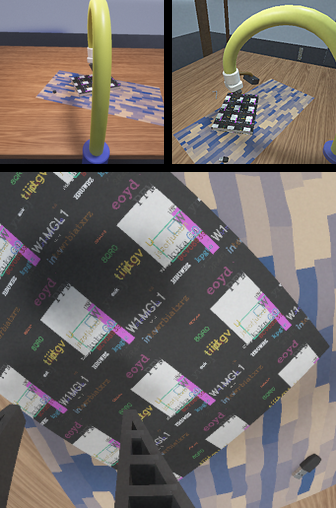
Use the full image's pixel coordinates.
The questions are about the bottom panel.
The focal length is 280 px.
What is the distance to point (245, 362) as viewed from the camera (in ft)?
0.52

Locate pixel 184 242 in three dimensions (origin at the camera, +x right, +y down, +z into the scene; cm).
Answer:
(0.8, -4.7, 13.0)

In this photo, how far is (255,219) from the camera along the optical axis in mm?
145

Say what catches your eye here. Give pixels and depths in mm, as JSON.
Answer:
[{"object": "book", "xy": [102, 287], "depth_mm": 135}, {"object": "USB stick", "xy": [307, 465], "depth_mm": 225}]

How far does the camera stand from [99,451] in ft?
0.58

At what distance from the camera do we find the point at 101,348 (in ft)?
0.48

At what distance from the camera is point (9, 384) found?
151 millimetres

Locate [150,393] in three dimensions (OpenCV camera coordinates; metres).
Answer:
(-0.010, 0.031, 0.161)

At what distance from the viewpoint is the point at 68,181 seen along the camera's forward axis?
11.3 centimetres

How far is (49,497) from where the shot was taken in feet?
0.73

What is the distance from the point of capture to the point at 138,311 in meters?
0.14
